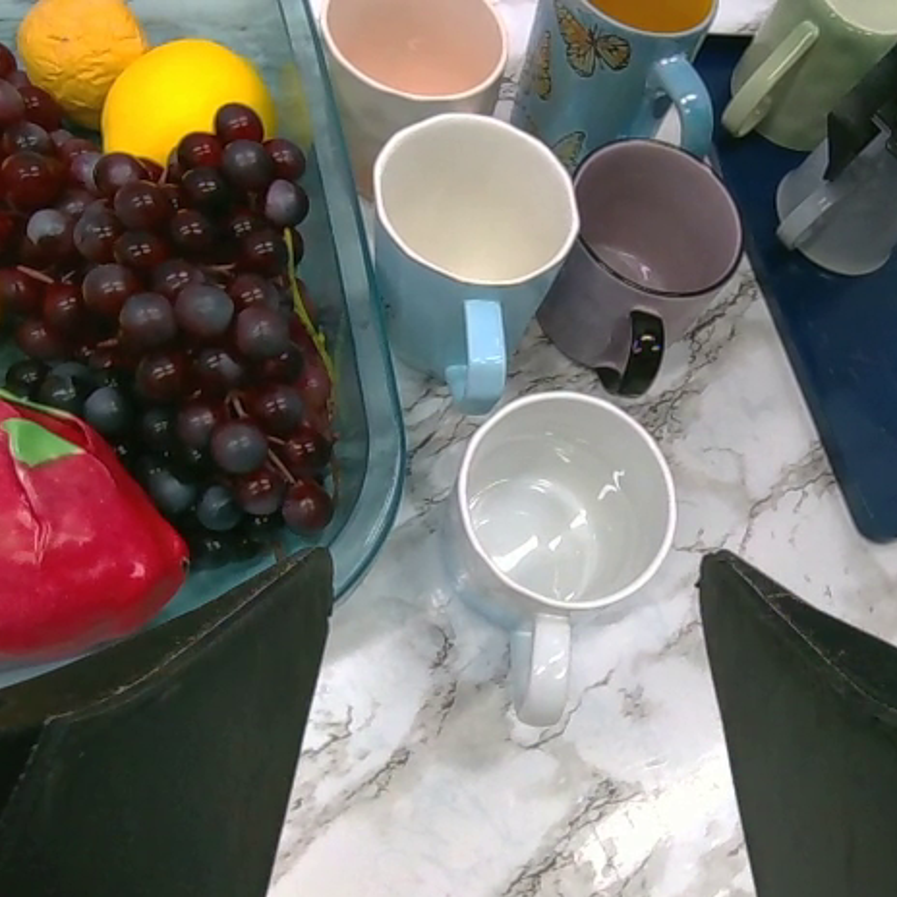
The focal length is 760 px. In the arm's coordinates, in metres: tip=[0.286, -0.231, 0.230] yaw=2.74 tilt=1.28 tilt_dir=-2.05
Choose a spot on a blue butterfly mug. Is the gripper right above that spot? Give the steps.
Blue butterfly mug: at (607, 62)
Where the gripper would land: (420, 691)
Offset right in the picture ≈ 0.064 m
Offset up in the picture ≈ 0.285 m
Picture right, in the arm's axes = (cos(yaw), sin(yaw)) = (cos(2.74), sin(2.74)) = (-0.920, 0.391)
Picture up, in the arm's axes = (-sin(yaw), cos(yaw)) = (-0.391, -0.920)
Move = offset right * picture right + offset up * picture up = 0.064 * (-0.920, 0.391) + 0.285 * (-0.391, -0.920) = (-0.170, -0.237) m
New position = tip + move = (0.286, -0.231) + (-0.170, -0.237) = (0.116, -0.468) m
Distance to move = sqrt((-0.170)^2 + (-0.237)^2) = 0.292 m
Lined up (within 0.02 m)? 0.292 >= 0.02, so no
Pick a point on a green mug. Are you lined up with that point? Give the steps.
Green mug: at (814, 49)
Where the gripper would land: (420, 691)
Offset right in the picture ≈ 0.204 m
Offset up in the picture ≈ 0.364 m
Picture right, in the arm's axes = (cos(yaw), sin(yaw)) = (cos(2.74), sin(2.74)) = (-0.920, 0.391)
Picture up, in the arm's axes = (-sin(yaw), cos(yaw)) = (-0.391, -0.920)
Move = offset right * picture right + offset up * picture up = 0.204 * (-0.920, 0.391) + 0.364 * (-0.391, -0.920) = (-0.330, -0.255) m
New position = tip + move = (0.286, -0.231) + (-0.330, -0.255) = (-0.044, -0.486) m
Distance to move = sqrt((-0.330)^2 + (-0.255)^2) = 0.417 m
Lined up (within 0.02 m)? 0.417 >= 0.02, so no
